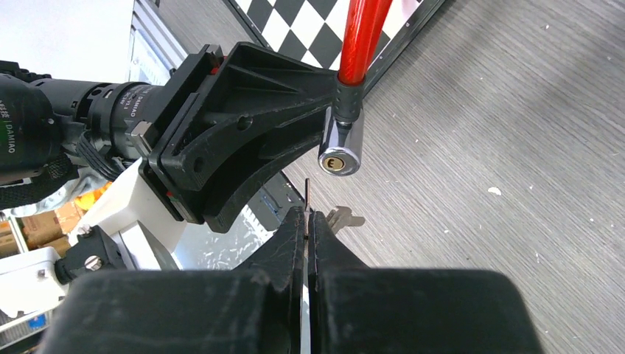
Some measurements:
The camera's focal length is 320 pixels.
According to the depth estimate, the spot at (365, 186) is 36.9 cm from the camera.
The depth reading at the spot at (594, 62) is 21.9 cm.
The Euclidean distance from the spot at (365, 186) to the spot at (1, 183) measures 30.2 cm.
